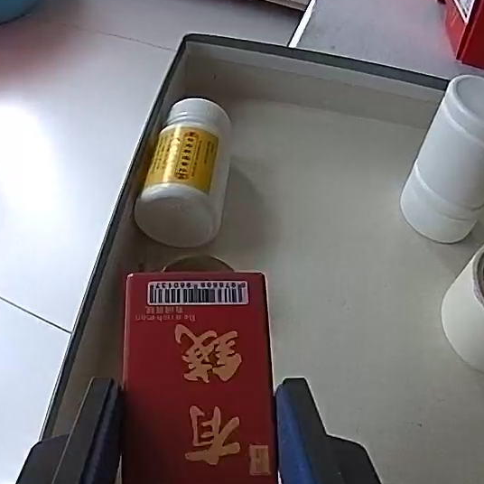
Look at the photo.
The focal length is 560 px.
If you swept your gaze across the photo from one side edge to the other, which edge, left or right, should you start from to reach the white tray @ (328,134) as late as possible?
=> left
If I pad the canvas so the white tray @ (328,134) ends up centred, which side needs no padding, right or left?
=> left
